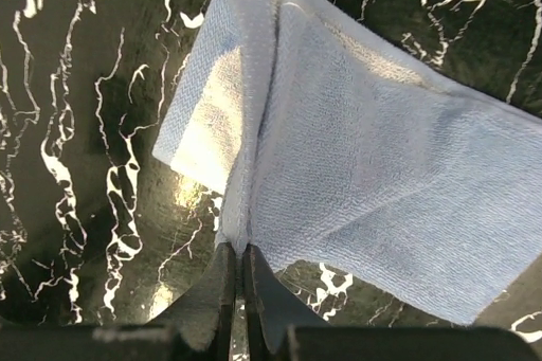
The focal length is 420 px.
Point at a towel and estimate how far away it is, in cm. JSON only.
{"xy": [351, 159], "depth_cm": 21.6}
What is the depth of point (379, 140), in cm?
22.1
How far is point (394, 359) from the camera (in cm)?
3.2
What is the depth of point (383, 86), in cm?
22.1
